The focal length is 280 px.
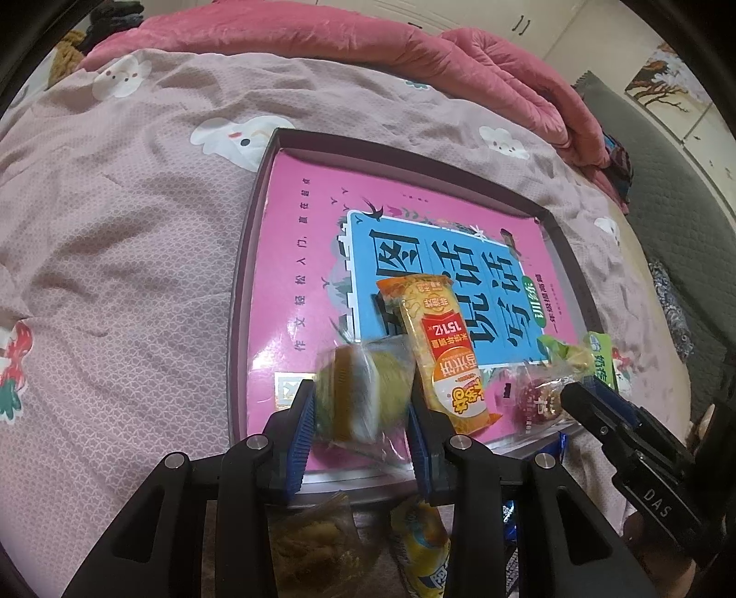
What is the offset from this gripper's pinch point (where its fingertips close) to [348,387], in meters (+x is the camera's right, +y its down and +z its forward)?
(-0.004, -0.011, -0.038)

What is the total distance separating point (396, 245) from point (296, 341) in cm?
9.8

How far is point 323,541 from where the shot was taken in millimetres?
77

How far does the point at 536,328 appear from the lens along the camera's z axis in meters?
0.207

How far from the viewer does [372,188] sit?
20.8 cm

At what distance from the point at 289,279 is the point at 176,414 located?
0.092 meters

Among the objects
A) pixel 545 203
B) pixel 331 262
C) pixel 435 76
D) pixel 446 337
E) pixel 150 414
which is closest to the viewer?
pixel 150 414

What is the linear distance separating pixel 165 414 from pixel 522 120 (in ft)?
2.793

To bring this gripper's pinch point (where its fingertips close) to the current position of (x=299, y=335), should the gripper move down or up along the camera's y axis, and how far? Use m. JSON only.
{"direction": "up", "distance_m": 0.025}

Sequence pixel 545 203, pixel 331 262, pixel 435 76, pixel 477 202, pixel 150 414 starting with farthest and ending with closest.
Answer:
pixel 435 76 → pixel 545 203 → pixel 477 202 → pixel 331 262 → pixel 150 414

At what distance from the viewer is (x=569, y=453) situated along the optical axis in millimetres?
169

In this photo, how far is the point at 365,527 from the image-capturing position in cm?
10.4

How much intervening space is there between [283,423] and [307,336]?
0.062 meters

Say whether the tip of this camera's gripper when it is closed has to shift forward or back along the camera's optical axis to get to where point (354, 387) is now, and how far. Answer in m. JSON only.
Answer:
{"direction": "back", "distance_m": 0.039}

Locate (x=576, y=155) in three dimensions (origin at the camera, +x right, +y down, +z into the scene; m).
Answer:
(0.800, -0.598, 0.712)

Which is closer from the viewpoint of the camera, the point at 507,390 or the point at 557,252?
the point at 507,390

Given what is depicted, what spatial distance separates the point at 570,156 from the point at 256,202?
111.4cm

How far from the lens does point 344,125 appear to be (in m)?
0.229

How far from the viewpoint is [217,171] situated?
0.150 meters

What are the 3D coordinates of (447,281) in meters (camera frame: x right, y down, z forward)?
(0.049, -0.020, 0.160)

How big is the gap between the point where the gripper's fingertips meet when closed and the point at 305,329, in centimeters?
4.2

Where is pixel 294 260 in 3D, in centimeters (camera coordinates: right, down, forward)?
(-3.9, -3.2, 15.9)

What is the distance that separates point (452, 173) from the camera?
0.225m

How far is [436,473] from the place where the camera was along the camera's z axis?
6.7 centimetres

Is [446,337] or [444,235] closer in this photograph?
[446,337]

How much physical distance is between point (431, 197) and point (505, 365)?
15.3 centimetres
